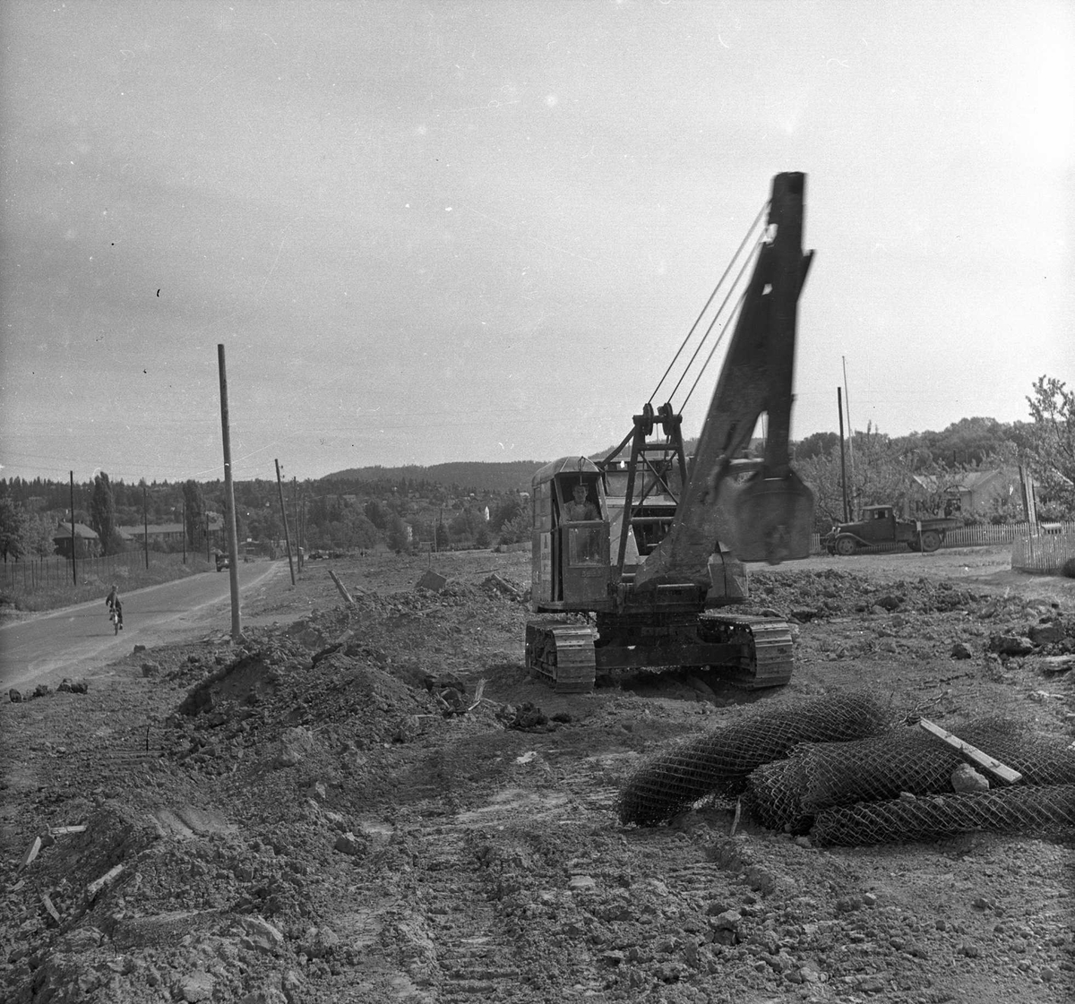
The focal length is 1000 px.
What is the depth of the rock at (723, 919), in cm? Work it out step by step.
Edge pixels: (710, 920), (741, 920)
Real span ≈ 14.9 cm
Apparent span = 741 - 710 = 31 px
Distance from the camera = focal length * real span / apparent span = 1000 * 14.9 / 31 = 480.6 cm
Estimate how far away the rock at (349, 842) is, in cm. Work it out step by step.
Edge pixels: (334, 845), (364, 845)
Real span ≈ 19.4 cm
Apparent span = 364 - 334 = 30 px
Distance from the camera = focal length * real span / apparent span = 1000 * 19.4 / 30 = 646.7 cm
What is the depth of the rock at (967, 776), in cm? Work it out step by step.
Edge pixels: (950, 782), (989, 782)
Real span ≈ 23.7 cm
Apparent span = 989 - 950 = 39 px
Distance from the camera = focal length * real span / apparent span = 1000 * 23.7 / 39 = 607.7 cm
